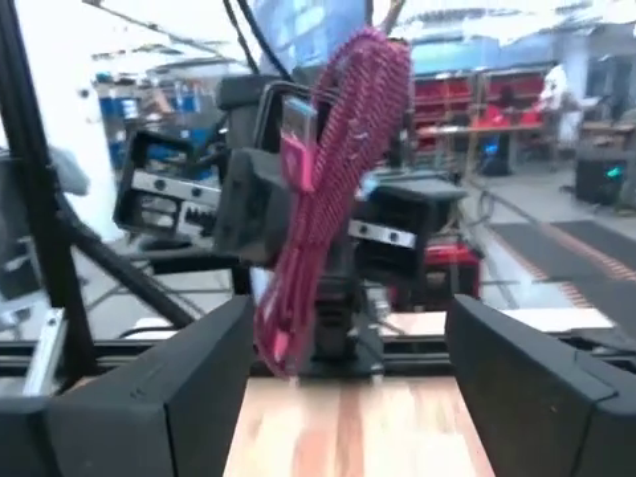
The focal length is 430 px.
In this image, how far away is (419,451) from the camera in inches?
17.07

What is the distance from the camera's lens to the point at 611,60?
4.158 metres

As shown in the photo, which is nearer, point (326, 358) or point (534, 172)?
point (326, 358)

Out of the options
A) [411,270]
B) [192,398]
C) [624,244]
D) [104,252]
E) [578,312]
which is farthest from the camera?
[624,244]

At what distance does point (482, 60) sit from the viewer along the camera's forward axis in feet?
14.440

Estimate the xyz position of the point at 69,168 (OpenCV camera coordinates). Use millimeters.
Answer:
(-1071, -299, 1830)

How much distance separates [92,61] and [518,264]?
4.140m

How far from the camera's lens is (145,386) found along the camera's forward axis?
0.062m

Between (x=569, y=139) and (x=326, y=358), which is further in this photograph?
(x=569, y=139)

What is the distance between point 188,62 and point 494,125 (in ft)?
10.721

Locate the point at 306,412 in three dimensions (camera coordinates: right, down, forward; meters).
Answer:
(-0.013, 0.204, 0.503)

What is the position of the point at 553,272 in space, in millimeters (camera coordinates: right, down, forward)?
(1567, 226, 2878)

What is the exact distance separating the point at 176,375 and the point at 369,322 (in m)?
0.577

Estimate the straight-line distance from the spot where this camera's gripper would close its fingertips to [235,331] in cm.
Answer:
3.2

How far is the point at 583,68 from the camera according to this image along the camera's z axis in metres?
4.258

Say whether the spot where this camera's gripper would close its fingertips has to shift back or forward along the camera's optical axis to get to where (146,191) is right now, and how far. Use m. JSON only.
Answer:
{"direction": "forward", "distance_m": 0.130}

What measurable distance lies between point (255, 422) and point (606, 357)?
1.422 ft

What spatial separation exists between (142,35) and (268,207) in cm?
486.8

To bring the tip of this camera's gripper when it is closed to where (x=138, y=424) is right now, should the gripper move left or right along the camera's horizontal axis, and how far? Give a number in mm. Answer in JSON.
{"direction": "left", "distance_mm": 32}

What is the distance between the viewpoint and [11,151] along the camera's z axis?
512 millimetres

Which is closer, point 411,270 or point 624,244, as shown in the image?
point 411,270

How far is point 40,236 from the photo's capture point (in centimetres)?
53.9

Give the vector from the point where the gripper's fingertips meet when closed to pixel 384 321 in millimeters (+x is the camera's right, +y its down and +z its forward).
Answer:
(95, 110, 564)

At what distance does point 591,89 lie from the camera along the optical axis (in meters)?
4.267

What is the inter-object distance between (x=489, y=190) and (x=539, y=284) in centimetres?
215.3

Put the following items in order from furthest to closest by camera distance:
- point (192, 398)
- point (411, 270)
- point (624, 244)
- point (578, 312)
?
1. point (624, 244)
2. point (578, 312)
3. point (411, 270)
4. point (192, 398)

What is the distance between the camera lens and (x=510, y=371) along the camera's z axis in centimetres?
8.0
